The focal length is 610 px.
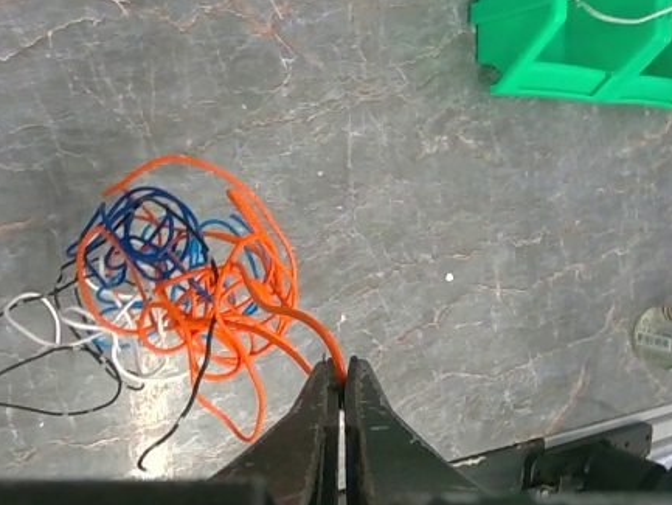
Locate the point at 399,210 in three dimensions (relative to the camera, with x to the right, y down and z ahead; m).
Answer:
(0.044, -0.029, 0.426)

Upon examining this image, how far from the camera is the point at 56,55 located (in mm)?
303

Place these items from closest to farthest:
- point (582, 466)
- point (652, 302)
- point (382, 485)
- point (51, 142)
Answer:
1. point (382, 485)
2. point (51, 142)
3. point (582, 466)
4. point (652, 302)

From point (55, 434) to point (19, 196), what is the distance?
0.123m

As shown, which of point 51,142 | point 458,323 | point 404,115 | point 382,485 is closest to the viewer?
point 382,485

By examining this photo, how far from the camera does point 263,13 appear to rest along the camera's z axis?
14.13 inches

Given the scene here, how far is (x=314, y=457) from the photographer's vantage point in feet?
0.284

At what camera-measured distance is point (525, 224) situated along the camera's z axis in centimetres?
49.9

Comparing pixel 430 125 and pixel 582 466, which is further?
pixel 582 466

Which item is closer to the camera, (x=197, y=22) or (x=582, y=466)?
(x=197, y=22)

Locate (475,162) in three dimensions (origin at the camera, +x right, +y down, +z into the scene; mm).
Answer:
(105, -67, 462)

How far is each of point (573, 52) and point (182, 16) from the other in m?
0.317

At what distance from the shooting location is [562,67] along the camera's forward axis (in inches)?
17.18

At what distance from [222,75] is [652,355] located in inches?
19.40

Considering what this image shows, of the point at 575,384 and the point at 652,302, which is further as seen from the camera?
the point at 652,302

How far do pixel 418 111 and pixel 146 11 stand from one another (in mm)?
188

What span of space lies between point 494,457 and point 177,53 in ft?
1.300

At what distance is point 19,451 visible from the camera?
306mm

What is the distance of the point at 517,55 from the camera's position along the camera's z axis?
1.350 feet

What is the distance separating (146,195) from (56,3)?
0.320 ft

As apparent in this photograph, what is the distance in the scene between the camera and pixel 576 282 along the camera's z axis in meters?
0.545

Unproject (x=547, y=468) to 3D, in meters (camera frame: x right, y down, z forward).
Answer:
(0.192, 0.196, 0.535)

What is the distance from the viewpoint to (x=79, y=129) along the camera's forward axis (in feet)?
1.020
